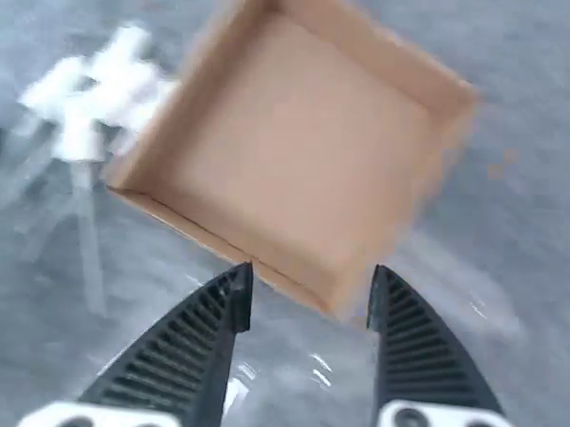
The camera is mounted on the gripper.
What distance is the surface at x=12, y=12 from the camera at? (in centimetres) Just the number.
29.2
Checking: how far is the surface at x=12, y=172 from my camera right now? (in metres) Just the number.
0.290
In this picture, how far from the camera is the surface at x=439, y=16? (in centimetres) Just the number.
30.2
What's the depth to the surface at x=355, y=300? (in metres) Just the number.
0.293
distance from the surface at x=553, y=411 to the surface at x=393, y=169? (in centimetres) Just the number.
20.3
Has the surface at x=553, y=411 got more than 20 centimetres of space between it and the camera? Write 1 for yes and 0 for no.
1
